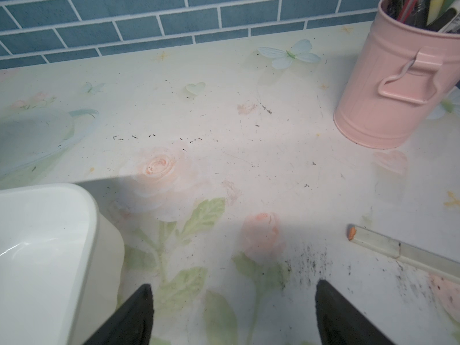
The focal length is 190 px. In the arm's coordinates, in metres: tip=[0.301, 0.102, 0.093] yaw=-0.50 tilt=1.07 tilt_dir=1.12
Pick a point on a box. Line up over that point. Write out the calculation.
Box: pixel (10, 253)
Going straight down, the gripper lands at: (239, 304)
Gap right in the picture ≈ -0.235 m
Gap up in the picture ≈ 0.040 m
Picture right, in the arm's axes = (cos(yaw), sin(yaw)) = (cos(-0.50), sin(-0.50)) = (0.878, -0.479)
Picture up, in the arm's axes = (-sin(yaw), cos(yaw)) = (0.479, 0.878)
Move = gap right × picture right + gap up × picture up = -0.235 × (0.878, -0.479) + 0.040 × (0.479, 0.878) = (-0.187, 0.148) m
Target = tip + move = (0.301, 0.102) + (-0.187, 0.148) = (0.114, 0.250) m
Distance to move = √((-0.187)² + 0.148²) = 0.238 m
Lined up to begin with (within 0.02 m)? 0.238 ≥ 0.02, so no
